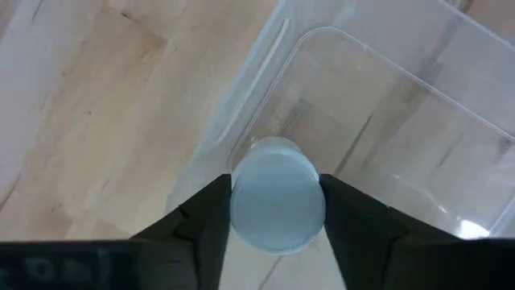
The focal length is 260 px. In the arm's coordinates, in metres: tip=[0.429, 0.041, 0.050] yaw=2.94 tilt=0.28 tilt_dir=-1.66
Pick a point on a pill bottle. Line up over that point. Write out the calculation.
Pill bottle: pixel (277, 200)
Where the gripper would land: (280, 189)
Error right in the image ~ -0.002 m
Error up in the image ~ 0.000 m
Image right, in the arm's axes = (cos(yaw), sin(yaw)) = (cos(2.94), sin(2.94)) = (-0.980, 0.200)
Image up, in the arm's axes = (-sin(yaw), cos(yaw)) = (-0.200, -0.980)
Move = error right * image right + error up * image up = -0.002 * (-0.980, 0.200) + 0.000 * (-0.200, -0.980) = (0.002, 0.000) m
Target = tip + move = (0.429, 0.041) + (0.002, 0.000) = (0.431, 0.041) m
Length of the move = sqrt(0.002**2 + 0.000**2) = 0.002 m
Already lined up (within 0.02 m)? 0.002 < 0.02, so yes
